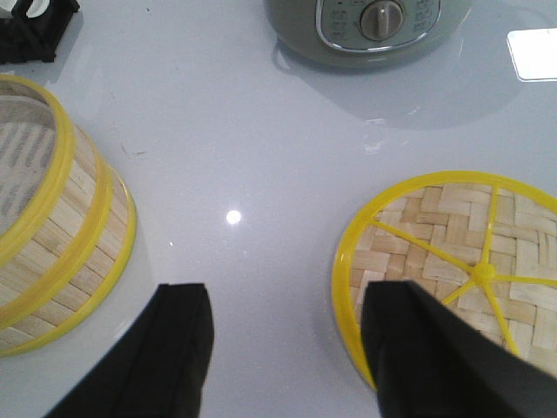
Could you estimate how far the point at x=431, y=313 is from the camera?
It's about 9.2 cm away.
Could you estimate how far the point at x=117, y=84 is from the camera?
It's about 54.8 cm away.
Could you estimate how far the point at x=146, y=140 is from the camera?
It's about 49.2 cm away.
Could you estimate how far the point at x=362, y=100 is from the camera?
It's about 48.1 cm away.
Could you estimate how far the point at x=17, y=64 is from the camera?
It's about 59.7 cm away.
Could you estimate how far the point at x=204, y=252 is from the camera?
It's about 40.7 cm away.
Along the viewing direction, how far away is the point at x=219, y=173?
Close to 45.4 cm.
